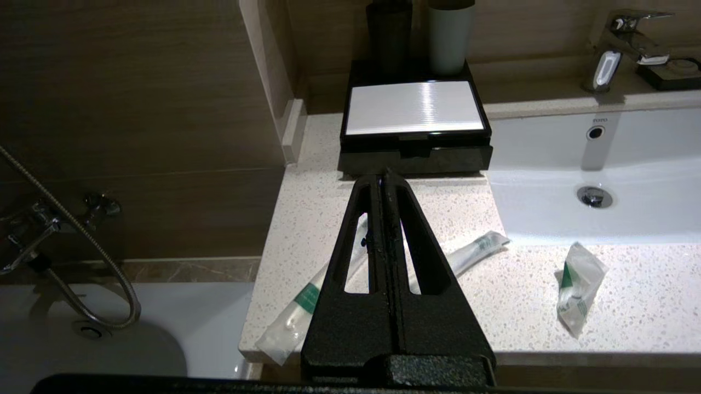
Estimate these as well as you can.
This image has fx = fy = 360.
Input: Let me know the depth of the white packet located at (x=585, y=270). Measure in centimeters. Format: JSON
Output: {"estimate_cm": 37.0}
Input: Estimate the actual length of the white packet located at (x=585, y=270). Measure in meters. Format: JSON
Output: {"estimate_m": 0.079}
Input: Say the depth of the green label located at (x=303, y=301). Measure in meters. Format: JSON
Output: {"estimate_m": 0.398}
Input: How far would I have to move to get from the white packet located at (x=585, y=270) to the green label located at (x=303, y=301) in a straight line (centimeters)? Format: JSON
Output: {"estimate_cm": 30.3}
